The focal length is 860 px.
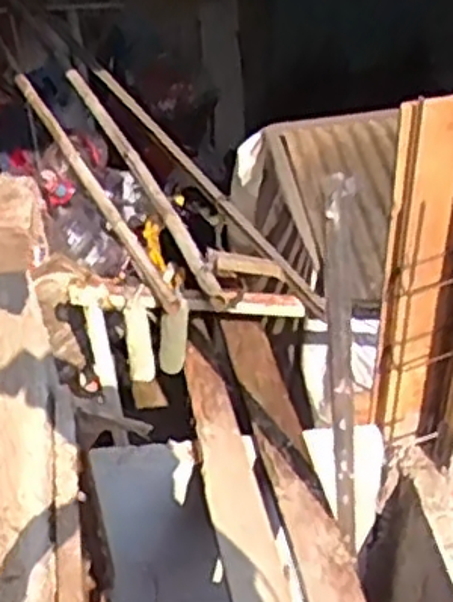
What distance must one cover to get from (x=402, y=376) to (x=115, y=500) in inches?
32.55

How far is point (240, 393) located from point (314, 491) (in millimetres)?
418

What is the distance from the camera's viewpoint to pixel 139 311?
7.294ft

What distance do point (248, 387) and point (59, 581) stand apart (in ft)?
3.14

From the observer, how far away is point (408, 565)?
7.160ft

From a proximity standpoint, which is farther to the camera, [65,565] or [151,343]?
[151,343]

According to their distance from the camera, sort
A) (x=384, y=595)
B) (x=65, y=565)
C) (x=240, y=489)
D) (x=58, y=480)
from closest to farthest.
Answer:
(x=65, y=565)
(x=58, y=480)
(x=240, y=489)
(x=384, y=595)

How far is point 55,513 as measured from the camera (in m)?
1.49

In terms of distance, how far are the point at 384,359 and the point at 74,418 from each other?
0.73 meters

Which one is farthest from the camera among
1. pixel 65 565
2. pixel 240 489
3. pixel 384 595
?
pixel 384 595

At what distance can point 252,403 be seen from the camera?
2.16 metres

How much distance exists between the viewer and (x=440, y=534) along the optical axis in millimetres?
1957

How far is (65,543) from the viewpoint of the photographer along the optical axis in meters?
1.43

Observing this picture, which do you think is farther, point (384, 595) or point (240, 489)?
point (384, 595)

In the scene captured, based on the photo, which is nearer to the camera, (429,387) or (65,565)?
(65,565)

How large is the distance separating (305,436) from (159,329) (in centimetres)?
46.6

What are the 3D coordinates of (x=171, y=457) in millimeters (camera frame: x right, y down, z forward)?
(-136, 388, 2086)

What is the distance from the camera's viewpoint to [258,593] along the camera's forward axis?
5.396 feet

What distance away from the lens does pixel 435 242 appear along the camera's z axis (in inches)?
70.12

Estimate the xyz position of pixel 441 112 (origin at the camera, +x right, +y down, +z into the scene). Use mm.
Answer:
(393, -340, 1665)

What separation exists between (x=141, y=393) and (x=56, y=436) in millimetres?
807

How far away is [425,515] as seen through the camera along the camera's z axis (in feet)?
6.96

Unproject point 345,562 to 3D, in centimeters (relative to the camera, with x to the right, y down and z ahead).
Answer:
(24.5, 53.8, 173.6)
